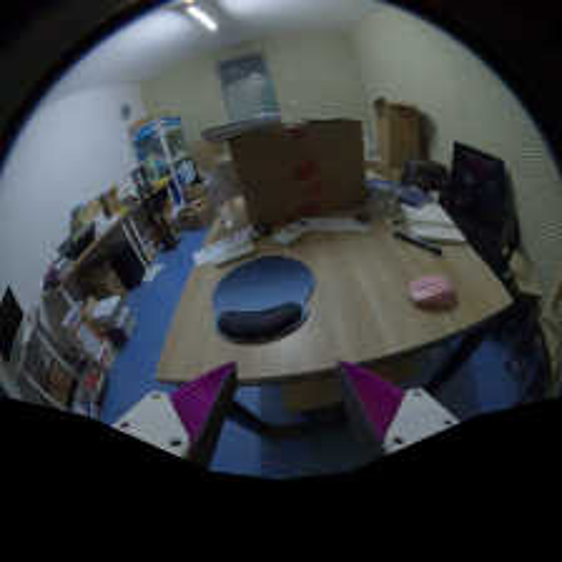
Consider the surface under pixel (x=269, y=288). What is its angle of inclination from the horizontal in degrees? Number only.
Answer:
1
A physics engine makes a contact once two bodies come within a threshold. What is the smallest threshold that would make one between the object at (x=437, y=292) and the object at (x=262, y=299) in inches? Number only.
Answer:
8
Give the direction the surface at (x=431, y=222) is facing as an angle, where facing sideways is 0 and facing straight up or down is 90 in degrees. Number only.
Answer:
89
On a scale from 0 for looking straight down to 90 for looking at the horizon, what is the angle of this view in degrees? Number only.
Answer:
50
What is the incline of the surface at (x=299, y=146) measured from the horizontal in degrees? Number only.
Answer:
88
